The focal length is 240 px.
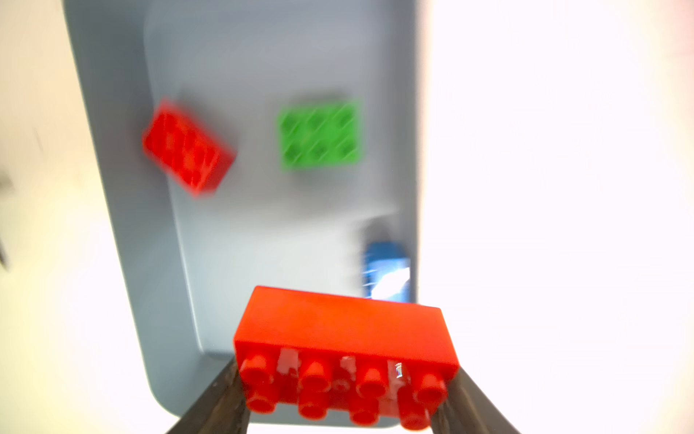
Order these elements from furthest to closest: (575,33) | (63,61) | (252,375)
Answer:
(63,61) > (575,33) > (252,375)

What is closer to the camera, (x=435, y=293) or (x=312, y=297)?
(x=312, y=297)

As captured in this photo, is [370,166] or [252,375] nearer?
[252,375]

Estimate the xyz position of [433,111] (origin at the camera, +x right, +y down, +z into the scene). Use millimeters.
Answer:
(57, -65, 161)

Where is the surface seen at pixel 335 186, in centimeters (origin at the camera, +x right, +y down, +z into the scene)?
(-0.9, -2.0, 17.5)

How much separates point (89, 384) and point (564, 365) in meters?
0.413

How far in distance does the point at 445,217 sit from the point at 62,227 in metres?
0.304

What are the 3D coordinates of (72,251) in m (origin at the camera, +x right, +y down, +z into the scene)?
(-0.230, 0.027, 0.201)

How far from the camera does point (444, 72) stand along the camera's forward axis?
156 millimetres

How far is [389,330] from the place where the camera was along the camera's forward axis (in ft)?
0.230

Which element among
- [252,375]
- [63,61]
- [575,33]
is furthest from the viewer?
[63,61]

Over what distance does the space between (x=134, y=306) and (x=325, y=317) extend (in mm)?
158

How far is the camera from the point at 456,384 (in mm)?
65

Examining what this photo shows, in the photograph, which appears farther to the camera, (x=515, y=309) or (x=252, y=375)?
(x=515, y=309)

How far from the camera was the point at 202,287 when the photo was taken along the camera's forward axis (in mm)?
197

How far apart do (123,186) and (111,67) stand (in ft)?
0.214

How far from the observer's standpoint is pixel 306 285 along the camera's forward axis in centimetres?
19.2

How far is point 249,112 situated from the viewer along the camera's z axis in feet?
0.554

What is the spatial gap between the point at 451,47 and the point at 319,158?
10.5cm

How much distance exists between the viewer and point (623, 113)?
15.4cm

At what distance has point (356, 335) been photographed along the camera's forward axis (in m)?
0.068

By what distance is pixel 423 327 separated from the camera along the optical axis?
7.2 cm

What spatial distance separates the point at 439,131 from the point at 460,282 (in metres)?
0.103
